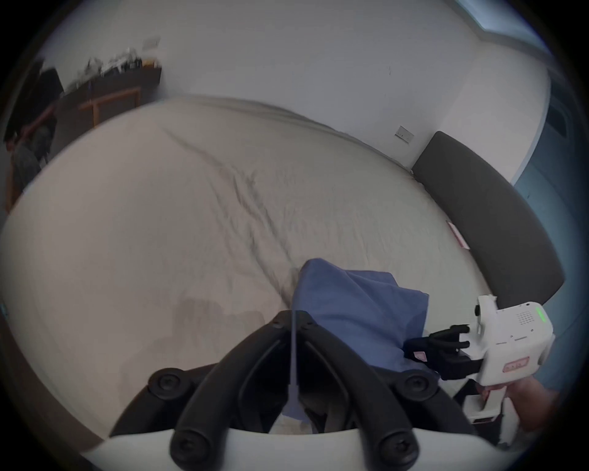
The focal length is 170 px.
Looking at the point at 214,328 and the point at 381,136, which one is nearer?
the point at 214,328

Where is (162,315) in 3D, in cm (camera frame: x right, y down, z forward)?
(-13.7, 8.3, 13.4)

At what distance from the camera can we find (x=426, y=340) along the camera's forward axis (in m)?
0.17

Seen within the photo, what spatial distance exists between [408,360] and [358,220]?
29.5 centimetres

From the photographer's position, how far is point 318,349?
0.223 feet

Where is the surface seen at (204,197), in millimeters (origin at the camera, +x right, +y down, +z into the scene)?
(-150, -65, 259)

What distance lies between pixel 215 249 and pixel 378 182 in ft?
2.10

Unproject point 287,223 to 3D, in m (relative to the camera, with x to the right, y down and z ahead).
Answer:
(-0.012, -0.021, 0.286)

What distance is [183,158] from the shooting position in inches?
12.21

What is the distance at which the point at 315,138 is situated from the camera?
0.73 m

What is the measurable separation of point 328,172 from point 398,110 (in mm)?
1155

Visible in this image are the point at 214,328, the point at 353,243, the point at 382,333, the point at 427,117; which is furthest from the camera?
the point at 427,117

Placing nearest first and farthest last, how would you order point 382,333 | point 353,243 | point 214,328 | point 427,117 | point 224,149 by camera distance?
point 214,328 → point 382,333 → point 353,243 → point 224,149 → point 427,117

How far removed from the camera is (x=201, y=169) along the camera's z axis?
30.4cm

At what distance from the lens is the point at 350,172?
56.9 centimetres

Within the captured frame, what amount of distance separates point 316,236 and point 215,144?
36.2cm

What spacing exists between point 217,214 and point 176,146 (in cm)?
27.6

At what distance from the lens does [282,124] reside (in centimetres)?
72.2

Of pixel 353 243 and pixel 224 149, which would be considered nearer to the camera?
pixel 353 243

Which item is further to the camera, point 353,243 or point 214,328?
point 353,243

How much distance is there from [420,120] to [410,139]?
0.658 ft

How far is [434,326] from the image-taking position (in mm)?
251

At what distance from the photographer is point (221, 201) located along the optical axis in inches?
10.45
